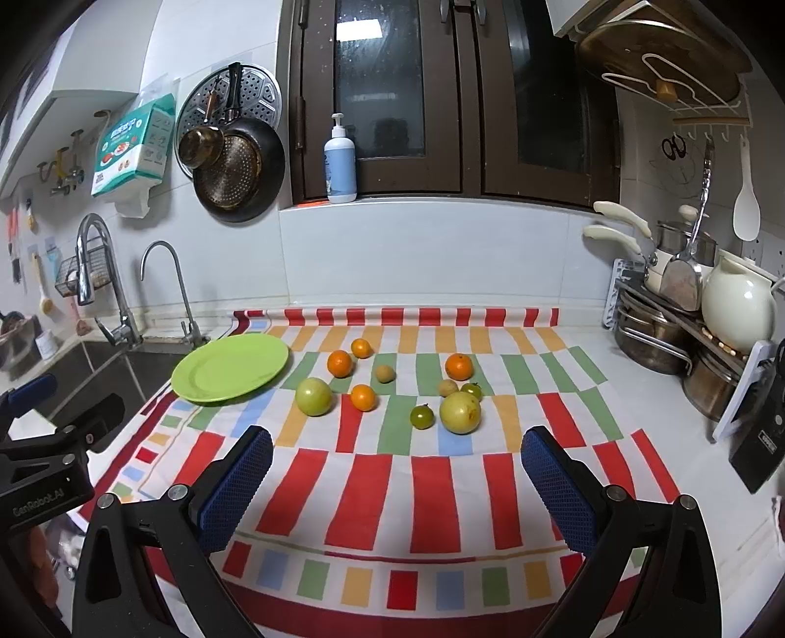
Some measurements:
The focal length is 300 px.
how wide would u say the big yellow-green fruit at (x=459, y=411) is
a) 5 centimetres
b) 3 centimetres
Answer: a)
